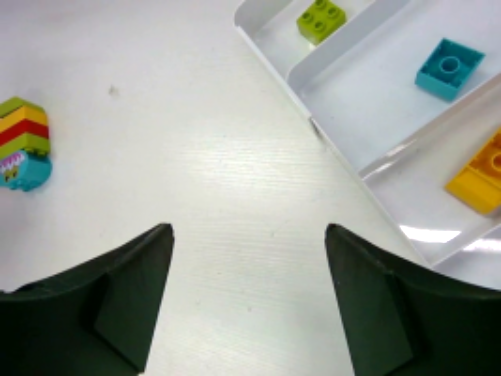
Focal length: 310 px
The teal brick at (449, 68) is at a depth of 23.3cm.
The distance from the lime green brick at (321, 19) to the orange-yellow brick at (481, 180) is 18.1cm.
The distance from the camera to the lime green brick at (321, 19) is 26.8cm.
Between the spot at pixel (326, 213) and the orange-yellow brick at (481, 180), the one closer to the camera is the orange-yellow brick at (481, 180).
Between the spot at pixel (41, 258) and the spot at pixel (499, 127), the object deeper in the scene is the spot at pixel (41, 258).
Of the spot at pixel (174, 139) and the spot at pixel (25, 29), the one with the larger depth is the spot at pixel (25, 29).
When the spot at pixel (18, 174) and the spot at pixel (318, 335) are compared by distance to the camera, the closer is the spot at pixel (318, 335).
